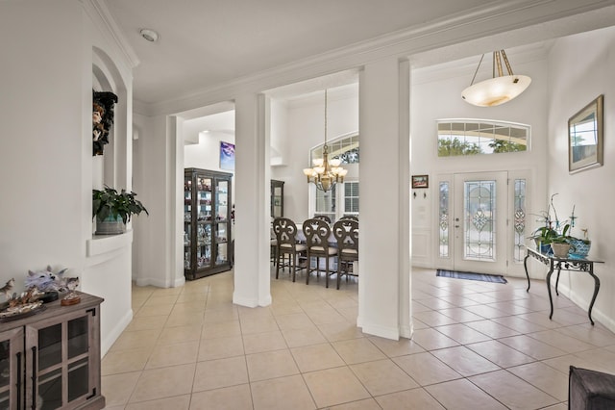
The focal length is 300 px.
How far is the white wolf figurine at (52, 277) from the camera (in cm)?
180.8
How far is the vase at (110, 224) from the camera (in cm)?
259.2
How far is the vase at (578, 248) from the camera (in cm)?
328.3
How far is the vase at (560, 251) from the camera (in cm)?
329.9
